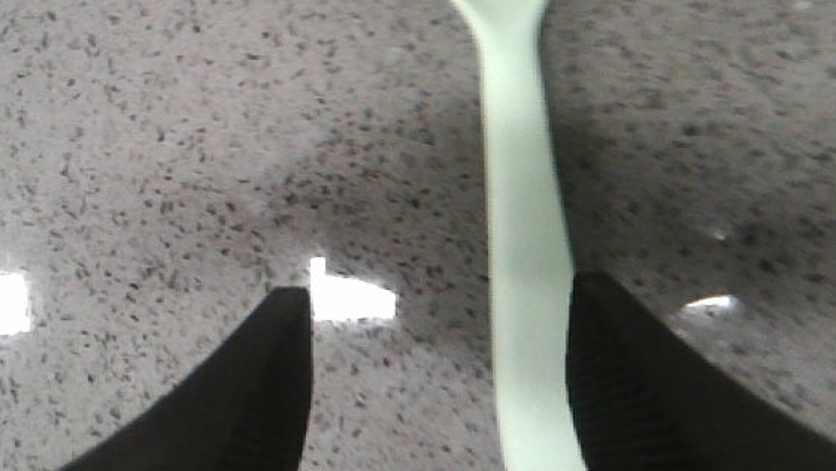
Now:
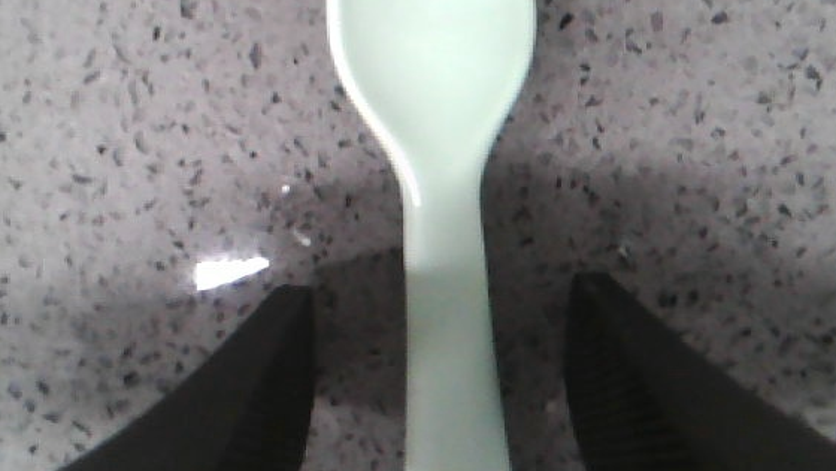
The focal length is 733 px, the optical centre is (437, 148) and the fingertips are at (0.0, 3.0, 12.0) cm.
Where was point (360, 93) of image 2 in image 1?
out of view
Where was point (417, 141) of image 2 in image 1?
[487, 12]
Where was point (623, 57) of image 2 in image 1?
out of view
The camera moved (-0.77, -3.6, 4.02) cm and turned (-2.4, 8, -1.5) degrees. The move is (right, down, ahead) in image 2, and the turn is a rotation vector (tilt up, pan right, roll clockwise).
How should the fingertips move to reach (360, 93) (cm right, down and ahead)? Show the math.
In image 1: out of view, so can't triangulate
Estimated depth: about 11.9 cm
Right of the camera = (x - centre x) * depth / focal length = (360 - 437) * 11.9 / 733 = -1.3 cm
Down from the camera = (y - centre y) * depth / focal length = (93 - 148) * 11.9 / 733 = -0.9 cm
Offset = (right, down, depth) - fingertips = (-1.3, -0.9, 11.9) - (0.0, 3.0, 12.0) = (-1.3, -3.9, -0.1) cm
If I closed now, would that point be between the fingertips? no
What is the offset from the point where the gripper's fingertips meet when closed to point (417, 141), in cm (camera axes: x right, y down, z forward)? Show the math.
In image 1: (487, 12)
Lens distortion: small
Corrected for the turn = (487, 12) rotated by (2.4, -8, 1.5) degrees = (388, -20)
Shift in y = -20 - 141 = -161 px
Pixels from centre = -20 - 148 = -168 px
Depth = (focal length * move down - pixels from centre * move ahead) / shift = (733 * (-3.6) - (-168) * 4.02) / (-161) = (-2638.8 - (-675.36)) / (-161) = -1963.44 / (-161) = 12.2 cm
Right of the camera = (x - centre x) * depth / focal length = (417 - 437) * 12.2 / 733 = -0.3 cm
Down from the camera = (y - centre y) * depth / focal length = (141 - 148) * 12.2 / 733 = -0.1 cm
Offset = (right, down, depth) - fingertips = (-0.3, -0.1, 12.2) - (0.0, 3.0, 12.0) = (-0.3, -3.1, 0.2) cm
If I closed now, would that point be between the fingertips? no
